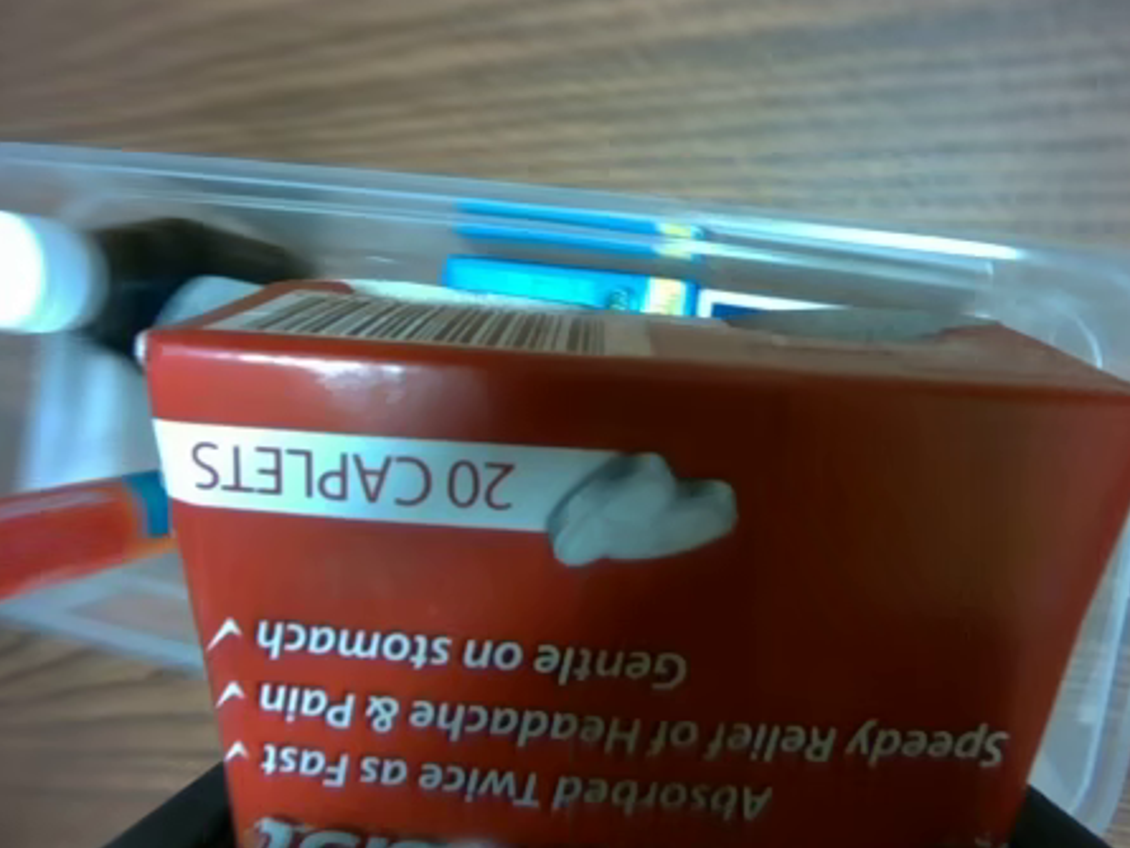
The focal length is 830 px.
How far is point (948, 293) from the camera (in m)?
0.267
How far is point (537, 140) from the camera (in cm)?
29.5
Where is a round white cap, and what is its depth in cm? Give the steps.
Location: (13, 267)
Opposite edges: (15, 214), (15, 331)
Apparent span = 331 - 214 = 117 px
Actual span ~ 3.0 cm
Distance = focal length * actual span / apparent span = 830 * 3.0 / 117 = 21.3 cm
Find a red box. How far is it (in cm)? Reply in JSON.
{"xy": [641, 575], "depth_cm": 5.3}
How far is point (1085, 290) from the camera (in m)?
0.258
